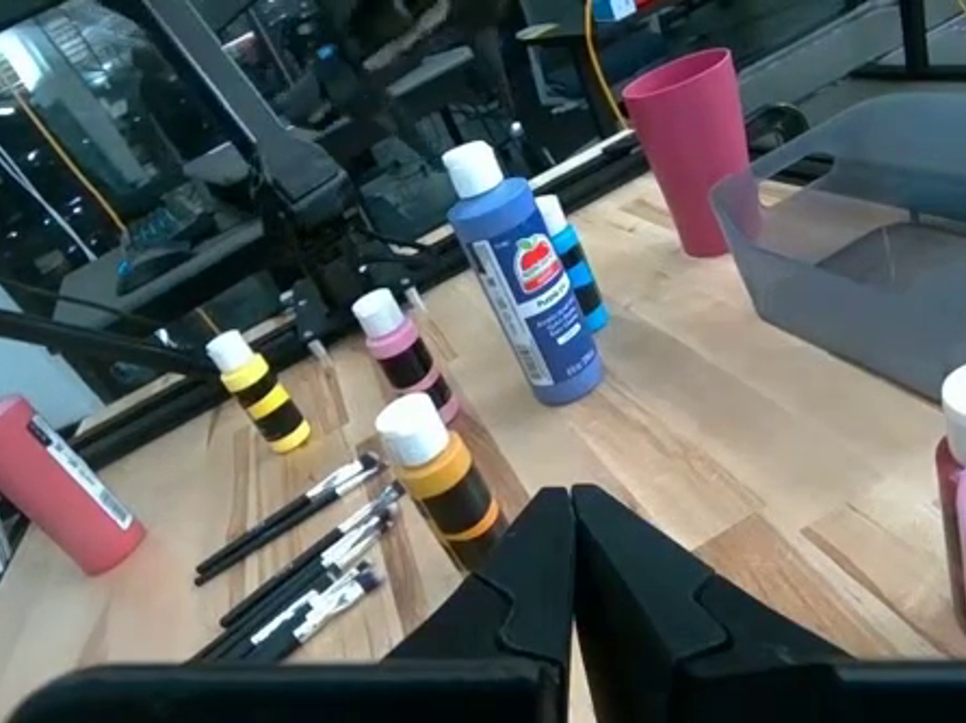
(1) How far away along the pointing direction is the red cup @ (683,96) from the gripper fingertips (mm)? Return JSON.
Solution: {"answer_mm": 403}
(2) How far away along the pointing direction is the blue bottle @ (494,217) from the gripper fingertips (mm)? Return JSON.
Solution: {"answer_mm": 298}
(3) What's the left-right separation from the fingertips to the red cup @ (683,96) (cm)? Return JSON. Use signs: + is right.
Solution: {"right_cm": 10.0}
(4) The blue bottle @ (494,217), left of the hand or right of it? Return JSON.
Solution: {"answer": "left"}
